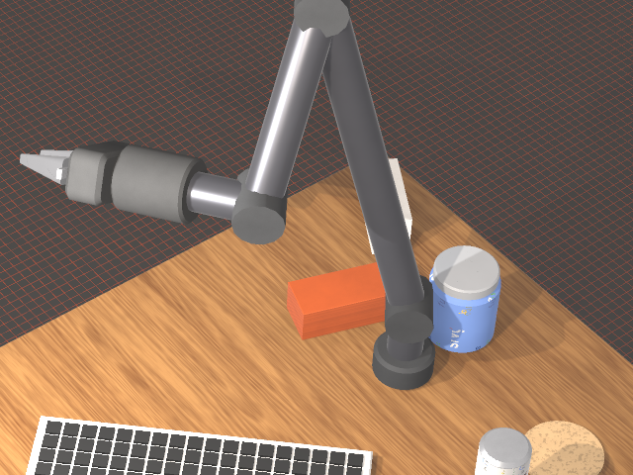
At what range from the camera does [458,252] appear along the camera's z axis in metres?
2.36

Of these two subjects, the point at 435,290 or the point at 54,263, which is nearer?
the point at 435,290

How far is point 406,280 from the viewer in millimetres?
2240

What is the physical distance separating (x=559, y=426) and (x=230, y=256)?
0.44 meters

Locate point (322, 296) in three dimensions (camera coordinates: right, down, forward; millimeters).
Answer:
(7, 66, 2380)

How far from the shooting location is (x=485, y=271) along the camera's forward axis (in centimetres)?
233.7

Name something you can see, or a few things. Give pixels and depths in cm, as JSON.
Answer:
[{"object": "jar", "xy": [464, 298], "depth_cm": 232.2}, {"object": "coaster", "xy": [564, 449], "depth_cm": 228.8}]

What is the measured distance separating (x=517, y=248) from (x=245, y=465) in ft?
4.34

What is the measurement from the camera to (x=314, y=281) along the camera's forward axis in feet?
7.86

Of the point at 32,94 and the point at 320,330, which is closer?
the point at 320,330

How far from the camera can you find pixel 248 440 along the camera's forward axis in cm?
226.4

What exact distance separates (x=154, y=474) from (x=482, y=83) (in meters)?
1.70

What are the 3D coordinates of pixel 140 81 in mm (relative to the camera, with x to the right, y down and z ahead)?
(-308, -274, 3731)

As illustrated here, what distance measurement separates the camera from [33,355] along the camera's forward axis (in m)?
2.35

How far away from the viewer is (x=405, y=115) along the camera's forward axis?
3.70 meters

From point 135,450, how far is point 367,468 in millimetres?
246

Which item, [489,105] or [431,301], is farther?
[489,105]

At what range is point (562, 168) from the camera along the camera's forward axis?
3619mm
